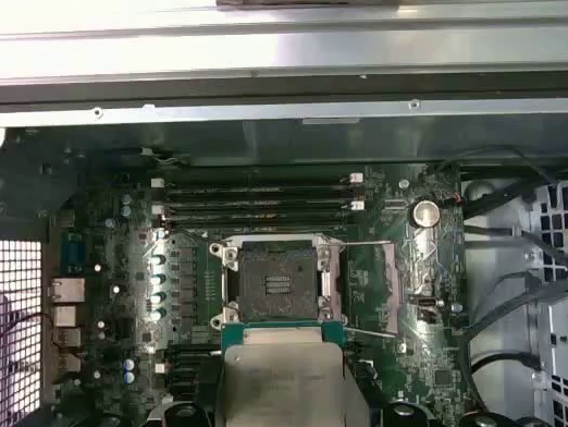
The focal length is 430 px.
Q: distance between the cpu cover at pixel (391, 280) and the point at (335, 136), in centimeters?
Just about 12.8 centimeters.
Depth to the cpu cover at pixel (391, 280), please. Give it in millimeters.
332 millimeters, roughly.
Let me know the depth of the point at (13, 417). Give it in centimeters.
Roughly 24.9 centimeters.
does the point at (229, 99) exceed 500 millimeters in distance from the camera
no
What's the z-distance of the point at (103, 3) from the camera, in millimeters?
Roughly 366 millimeters.
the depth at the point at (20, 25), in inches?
Its depth is about 14.1 inches.
